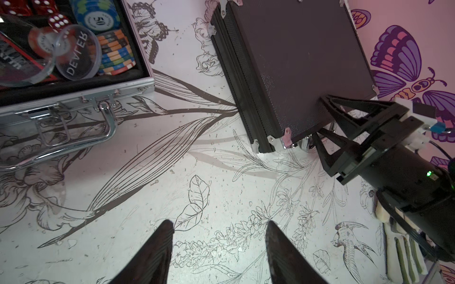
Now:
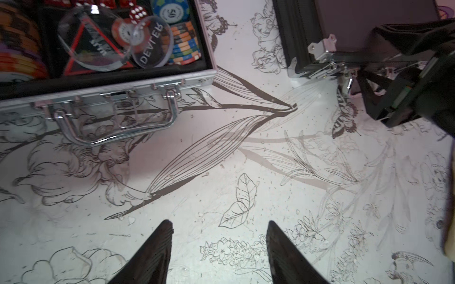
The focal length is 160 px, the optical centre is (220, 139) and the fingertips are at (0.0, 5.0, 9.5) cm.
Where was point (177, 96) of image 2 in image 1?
[114, 107]
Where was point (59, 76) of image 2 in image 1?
out of view
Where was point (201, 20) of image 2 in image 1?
[133, 28]
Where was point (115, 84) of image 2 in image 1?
[34, 100]
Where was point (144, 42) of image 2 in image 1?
[70, 52]
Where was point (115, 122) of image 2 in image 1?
[42, 141]
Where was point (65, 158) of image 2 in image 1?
out of view
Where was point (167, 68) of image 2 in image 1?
[94, 80]
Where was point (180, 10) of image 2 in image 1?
[109, 18]
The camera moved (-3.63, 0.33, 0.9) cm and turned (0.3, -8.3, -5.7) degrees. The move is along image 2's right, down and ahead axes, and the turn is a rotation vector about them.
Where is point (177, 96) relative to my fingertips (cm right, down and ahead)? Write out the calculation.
Match in image 1: (114, 107)
Lens distortion: small
Corrected for the turn = (114, 107) rotated by (-0.3, 8.3, 5.7) degrees = (148, 102)
Shift in x = 148 - 177 = -29 px
Pixels from centre = 148 - 220 = -72 px
Depth = (focal length × move right - pixels from centre × move ahead) / shift = (160 × (-3.63) - (-72) × 0.9) / (-29) = (-580.8 - (-64.8)) / (-29) = -516 / (-29) = 17.8 cm
Right of the camera ≈ -4.8 cm
Down from the camera ≈ -4.5 cm
From the fingertips = (right, down, depth) - fingertips = (-4.8, -4.5, 17.8) - (0.0, 5.0, 9.5) = (-4.8, -9.5, 8.3) cm
Between the fingers? no
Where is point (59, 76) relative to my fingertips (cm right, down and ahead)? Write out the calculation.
Match in image 1: out of view, so can't triangulate
Depth by eye ≈ 14.9 cm
Right of the camera ≈ -15.0 cm
Down from the camera ≈ -5.5 cm
From the fingertips = (right, down, depth) - fingertips = (-15.0, -5.5, 14.9) - (0.0, 5.0, 9.5) = (-15.0, -10.5, 5.4) cm
Between the fingers? no
